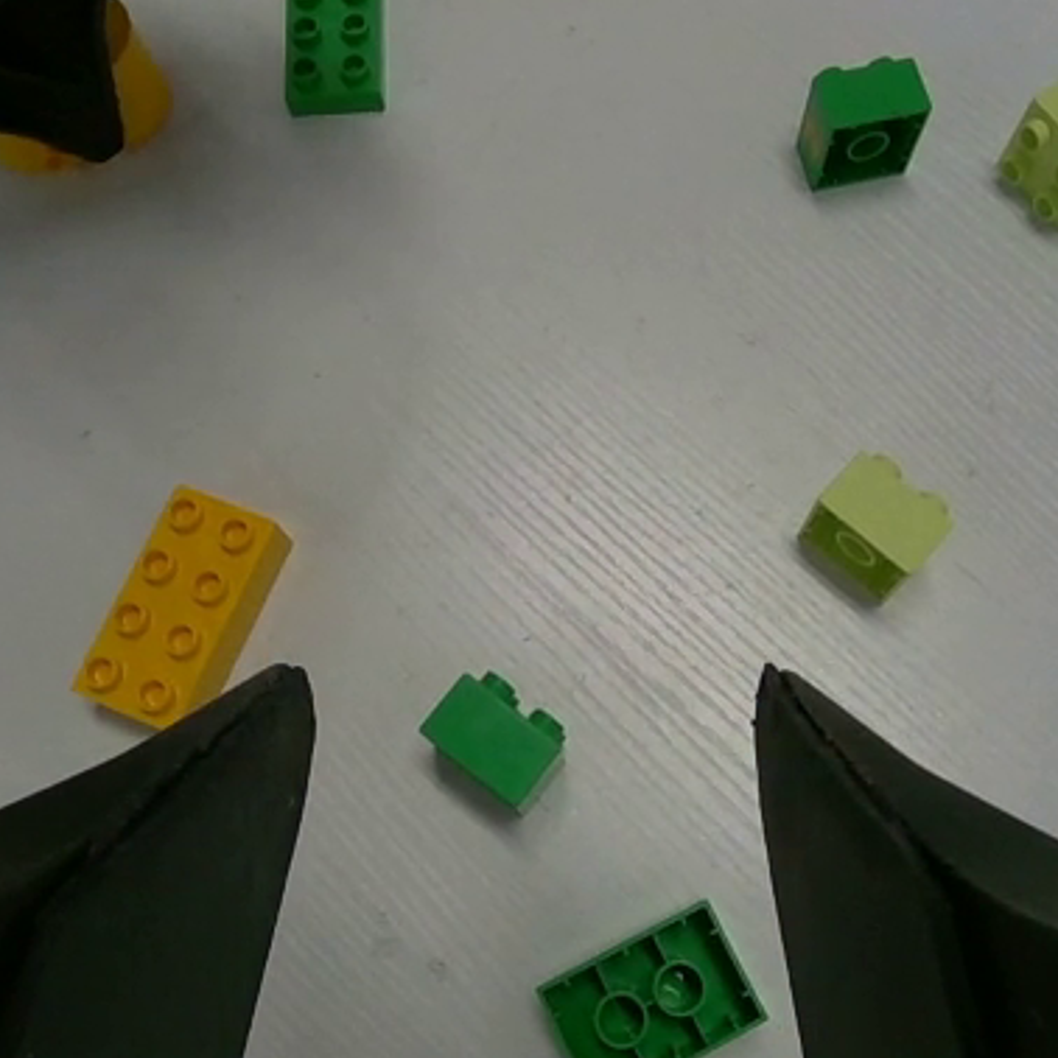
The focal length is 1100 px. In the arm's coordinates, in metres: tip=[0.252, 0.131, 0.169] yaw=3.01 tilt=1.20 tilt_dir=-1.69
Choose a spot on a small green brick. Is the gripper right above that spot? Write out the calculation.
Small green brick: at (866, 110)
Spot straight below the gripper: (559, 814)
Error right in the picture ≈ 0.088 m
Error up in the picture ≈ 0.200 m
Picture right, in the arm's axes = (cos(yaw), sin(yaw)) = (cos(3.01), sin(3.01)) = (-0.991, 0.131)
Picture up, in the arm's axes = (-sin(yaw), cos(yaw)) = (-0.131, -0.991)
Move = error right * picture right + error up * picture up = 0.088 * (-0.991, 0.131) + 0.200 * (-0.131, -0.991) = (-0.113, -0.187) m
Goal = tip + move = (0.252, 0.131) + (-0.113, -0.187) = (0.139, -0.056) m
Length of the move = sqrt((-0.113)^2 + (-0.187)^2) = 0.218 m
Lined up (within 0.02 m)? 0.218 >= 0.02, so no
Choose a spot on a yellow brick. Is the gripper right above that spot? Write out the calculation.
Yellow brick: at (188, 605)
Spot straight below the gripper: (559, 814)
Error right in the picture ≈ -0.102 m
Error up in the picture ≈ 0.052 m
Picture right, in the arm's axes = (cos(yaw), sin(yaw)) = (cos(3.01), sin(3.01)) = (-0.991, 0.131)
Picture up, in the arm's axes = (-sin(yaw), cos(yaw)) = (-0.131, -0.991)
Move = error right * picture right + error up * picture up = -0.102 * (-0.991, 0.131) + 0.052 * (-0.131, -0.991) = (0.094, -0.065) m
Goal = tip + move = (0.252, 0.131) + (0.094, -0.065) = (0.346, 0.066) m
Length of the move = sqrt(0.094^2 + (-0.065)^2) = 0.114 m
Lined up (within 0.02 m)? 0.114 >= 0.02, so no
